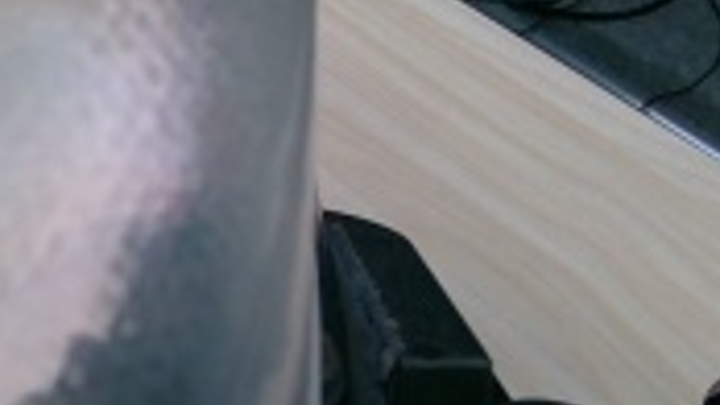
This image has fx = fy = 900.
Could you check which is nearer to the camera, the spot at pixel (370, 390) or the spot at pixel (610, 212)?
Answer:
The spot at pixel (370, 390)
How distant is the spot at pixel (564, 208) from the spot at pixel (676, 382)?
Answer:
About 7.6 centimetres
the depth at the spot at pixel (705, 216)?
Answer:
About 37.0 centimetres
